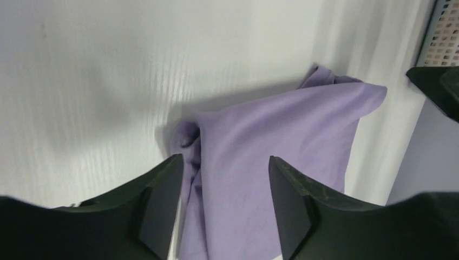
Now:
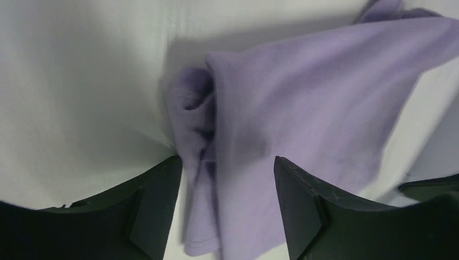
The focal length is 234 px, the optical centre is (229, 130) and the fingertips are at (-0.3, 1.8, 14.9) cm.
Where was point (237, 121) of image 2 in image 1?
[214, 157]
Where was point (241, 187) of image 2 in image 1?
[222, 206]
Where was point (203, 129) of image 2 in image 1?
[192, 162]
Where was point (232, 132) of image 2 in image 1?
[211, 165]
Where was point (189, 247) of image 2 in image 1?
[182, 259]
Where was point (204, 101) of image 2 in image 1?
[194, 142]
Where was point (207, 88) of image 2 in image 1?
[196, 134]
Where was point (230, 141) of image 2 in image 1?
[210, 172]
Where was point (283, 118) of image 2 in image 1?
[250, 153]
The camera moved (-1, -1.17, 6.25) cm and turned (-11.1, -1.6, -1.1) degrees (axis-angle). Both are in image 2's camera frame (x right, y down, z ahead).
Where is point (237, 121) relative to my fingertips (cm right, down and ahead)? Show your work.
In image 1: (214, 157)
Lens distortion: small, but the shift is too small to rely on once the turn is undone
Estimated depth ≈ 14.4 cm
Right of the camera = (x - centre x) * depth / focal length = (237 - 229) * 14.4 / 234 = 0.5 cm
Down from the camera = (y - centre y) * depth / focal length = (121 - 130) * 14.4 / 234 = -0.6 cm
From the fingertips = (right, down, depth) - fingertips = (0.5, -0.6, 14.4) - (-0.3, 1.8, 14.9) = (0.8, -2.4, -0.5) cm
Is that point where the fingertips would close? no
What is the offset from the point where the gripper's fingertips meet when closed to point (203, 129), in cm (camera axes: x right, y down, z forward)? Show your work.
In image 1: (192, 162)
Lens distortion: small
Without the rotation = (192, 162) rotated by (11.1, 1.6, 1.1) degrees = (199, 116)
Parallax in y = 116 - 129 = -13 px
Pixels from centre = 116 - 130 = -14 px
Depth = (focal length * move down - pixels from centre * move ahead) / parallax = (234 * (-1.17) - (-14) * 6.25) / (-13) = (-273.78 - (-87.5)) / (-13) = -186.28 / (-13) = 14.3 cm
Right of the camera = (x - centre x) * depth / focal length = (203 - 229) * 14.3 / 234 = -1.6 cm
Down from the camera = (y - centre y) * depth / focal length = (129 - 130) * 14.3 / 234 = -0.1 cm
From the fingertips = (right, down, depth) - fingertips = (-1.6, -0.1, 14.3) - (-0.3, 1.8, 14.9) = (-1.3, -1.9, -0.6) cm
Is that point where the fingertips would close? maybe
